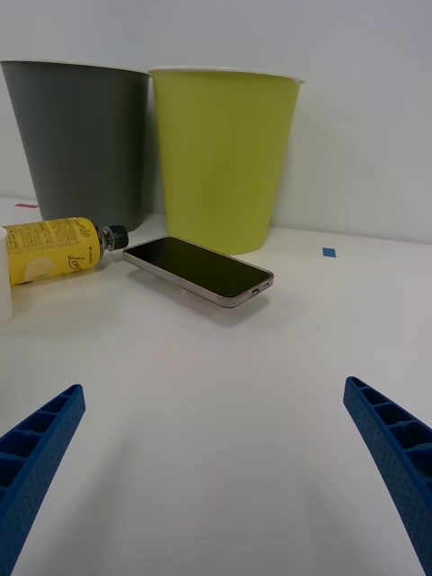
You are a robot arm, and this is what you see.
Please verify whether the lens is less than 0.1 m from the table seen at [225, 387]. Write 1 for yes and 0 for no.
0
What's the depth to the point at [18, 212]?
About 0.634 m.
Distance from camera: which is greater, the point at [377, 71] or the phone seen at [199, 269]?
The point at [377, 71], I'd say.
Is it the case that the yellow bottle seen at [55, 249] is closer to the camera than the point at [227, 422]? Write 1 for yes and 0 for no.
0
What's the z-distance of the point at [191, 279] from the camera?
It's 0.347 m away.
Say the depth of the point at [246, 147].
Estimated at 0.437 m.
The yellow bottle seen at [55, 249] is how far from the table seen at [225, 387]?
Estimated: 0.243 m.
